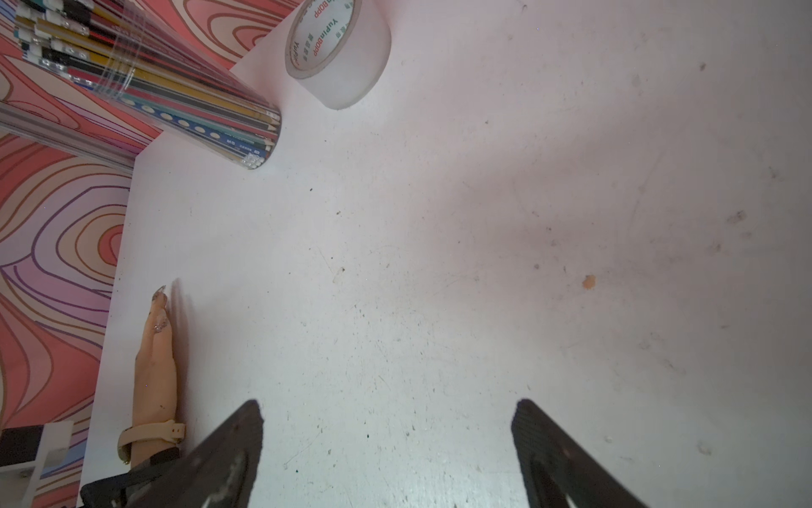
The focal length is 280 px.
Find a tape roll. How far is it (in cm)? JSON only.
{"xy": [325, 28], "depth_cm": 29.2}
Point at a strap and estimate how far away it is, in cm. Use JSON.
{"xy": [167, 431], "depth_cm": 31.6}
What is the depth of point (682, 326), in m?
0.135
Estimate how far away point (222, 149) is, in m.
0.324
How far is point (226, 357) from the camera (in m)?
0.323
